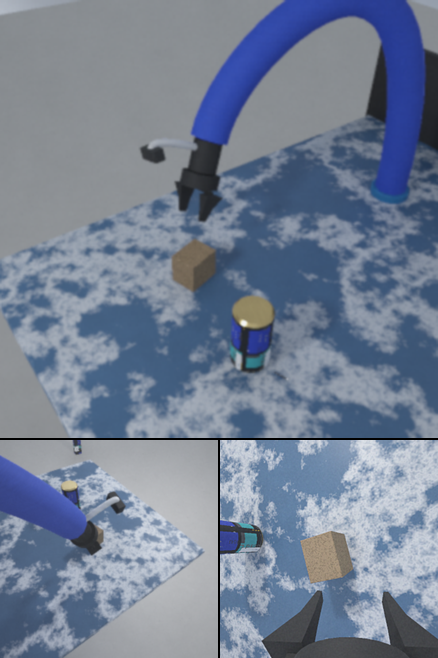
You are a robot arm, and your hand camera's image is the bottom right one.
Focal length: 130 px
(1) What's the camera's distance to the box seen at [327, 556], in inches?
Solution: 7 inches
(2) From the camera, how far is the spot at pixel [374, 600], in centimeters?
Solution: 22 centimeters
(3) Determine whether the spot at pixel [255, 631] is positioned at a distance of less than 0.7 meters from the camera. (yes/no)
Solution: Yes
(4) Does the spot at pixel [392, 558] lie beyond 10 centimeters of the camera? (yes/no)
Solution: Yes
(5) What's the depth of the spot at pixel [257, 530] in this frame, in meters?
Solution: 0.31 meters
